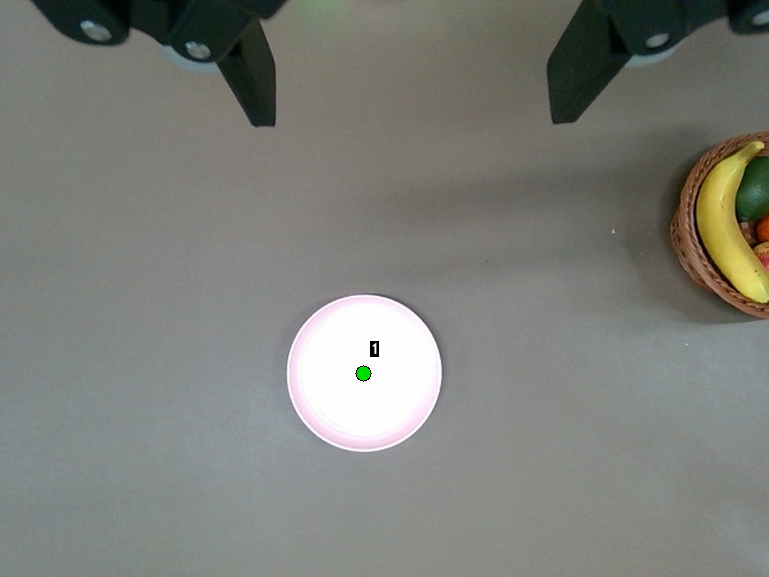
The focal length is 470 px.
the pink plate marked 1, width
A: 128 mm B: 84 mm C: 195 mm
C
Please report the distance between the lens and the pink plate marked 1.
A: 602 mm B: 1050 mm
A
